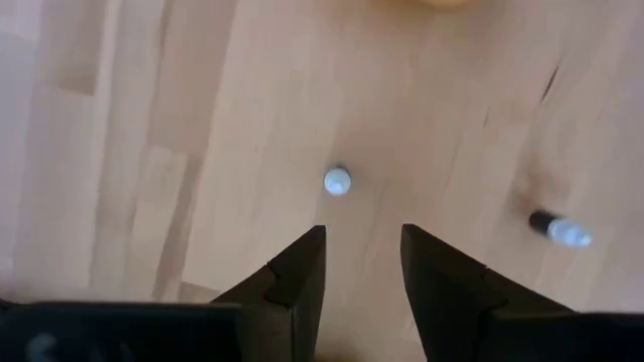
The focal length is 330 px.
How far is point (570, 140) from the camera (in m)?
0.25
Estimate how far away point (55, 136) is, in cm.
24.3
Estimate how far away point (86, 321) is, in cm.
3.4
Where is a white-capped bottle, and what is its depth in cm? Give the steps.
Position in the image: (337, 181)
Edge pixels: (323, 181), (351, 181)
Apparent size = 351 - 323 = 28 px
Physical size ~ 2.1 cm
Distance from the camera = focal length * physical size / apparent size = 330 * 2.1 / 28 = 24.8 cm
